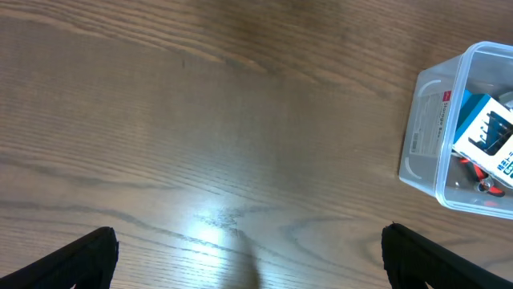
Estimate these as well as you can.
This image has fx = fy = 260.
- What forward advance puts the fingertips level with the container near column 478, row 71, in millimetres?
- That'd be 291 millimetres.
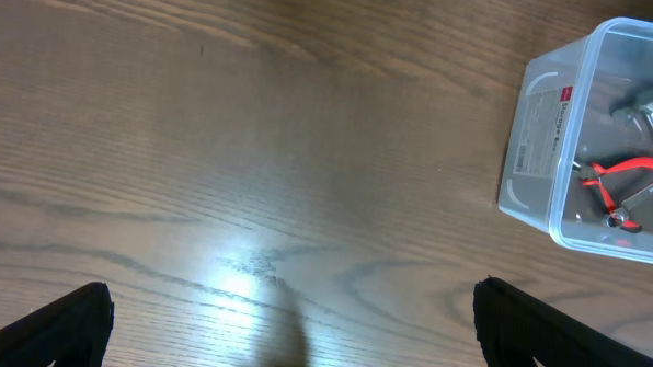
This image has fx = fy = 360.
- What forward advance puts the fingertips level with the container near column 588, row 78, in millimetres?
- That'd be 215 millimetres.
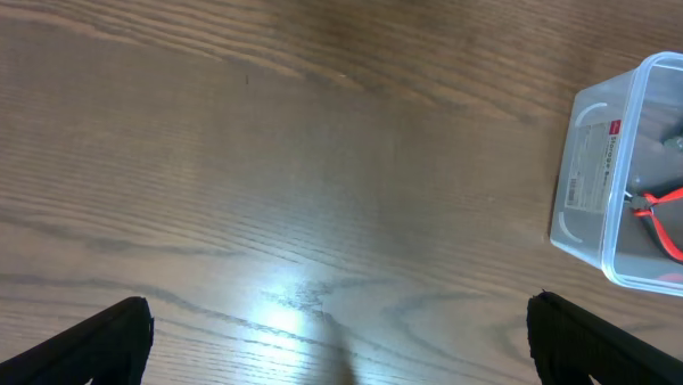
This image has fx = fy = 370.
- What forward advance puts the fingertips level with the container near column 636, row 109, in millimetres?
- That'd be 216 millimetres.
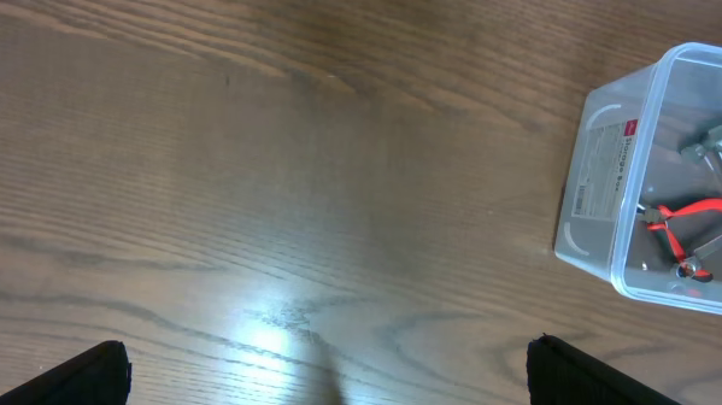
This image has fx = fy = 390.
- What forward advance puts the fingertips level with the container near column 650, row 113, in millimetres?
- That'd be 215 millimetres.
